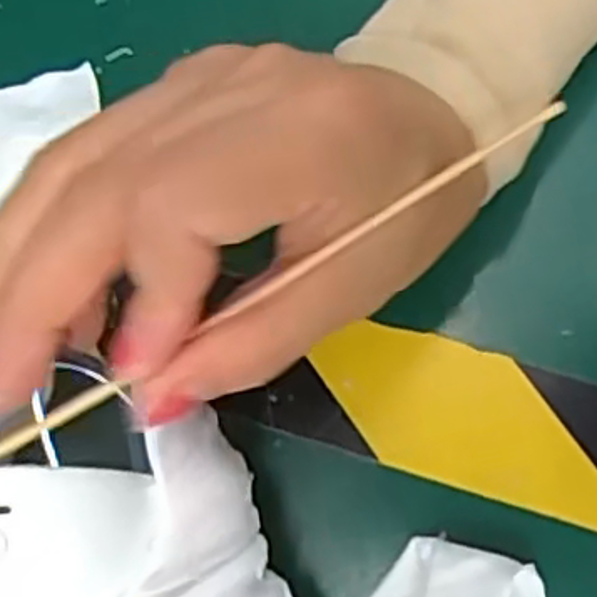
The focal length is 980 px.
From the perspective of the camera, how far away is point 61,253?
19.9cm

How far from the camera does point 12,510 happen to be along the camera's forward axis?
0.205m

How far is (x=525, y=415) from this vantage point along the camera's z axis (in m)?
0.270

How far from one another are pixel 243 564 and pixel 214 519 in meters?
0.012

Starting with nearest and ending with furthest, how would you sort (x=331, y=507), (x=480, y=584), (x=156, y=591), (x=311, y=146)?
(x=311, y=146)
(x=156, y=591)
(x=480, y=584)
(x=331, y=507)

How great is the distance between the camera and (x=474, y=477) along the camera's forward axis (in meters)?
0.269

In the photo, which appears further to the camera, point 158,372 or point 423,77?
point 423,77

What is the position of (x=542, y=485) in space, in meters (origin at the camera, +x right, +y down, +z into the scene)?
(0.067, 0.051, 0.265)

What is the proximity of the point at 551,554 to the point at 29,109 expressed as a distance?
201 mm

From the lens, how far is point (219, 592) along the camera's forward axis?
0.222m

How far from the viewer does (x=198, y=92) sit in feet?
0.668

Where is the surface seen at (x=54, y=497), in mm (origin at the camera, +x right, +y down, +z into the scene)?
(-47, 39, 209)

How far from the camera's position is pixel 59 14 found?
31.9cm

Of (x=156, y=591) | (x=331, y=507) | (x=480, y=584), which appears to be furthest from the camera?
(x=331, y=507)

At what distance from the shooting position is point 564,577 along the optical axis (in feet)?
0.853

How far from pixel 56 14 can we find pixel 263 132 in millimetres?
157

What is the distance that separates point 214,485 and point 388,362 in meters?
0.067

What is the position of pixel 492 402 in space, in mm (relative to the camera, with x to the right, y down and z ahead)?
(54, 29, 271)

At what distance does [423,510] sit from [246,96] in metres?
0.131

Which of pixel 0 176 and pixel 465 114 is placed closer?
pixel 465 114

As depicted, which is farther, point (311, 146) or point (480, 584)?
point (480, 584)

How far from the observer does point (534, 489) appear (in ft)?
0.871
